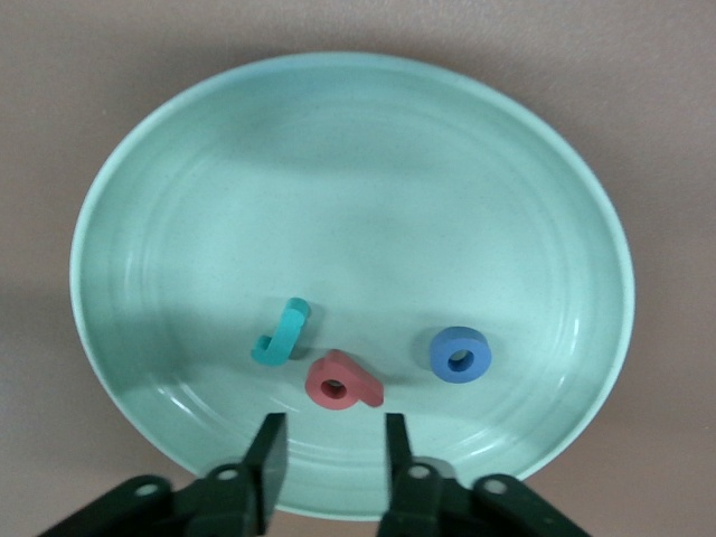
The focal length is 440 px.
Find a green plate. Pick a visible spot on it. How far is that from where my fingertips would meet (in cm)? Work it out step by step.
Where the fingertips would meet: pixel (334, 437), depth ≈ 16.4 cm
Green plate: pixel (335, 168), depth ≈ 14.9 cm
Ahead = object depth − fingertip depth = 14.9 − 16.4 = -1.5 cm
Right of the fingertips ≈ 0.1 cm
Down from the fingertips ≈ -9.8 cm
Total distance = √(ahead² + right² + down²) = √((-1.5)² + 0.1² + (-9.8)²) = 9.9 cm
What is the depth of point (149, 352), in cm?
17.9
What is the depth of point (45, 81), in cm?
14.5
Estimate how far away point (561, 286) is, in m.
0.158
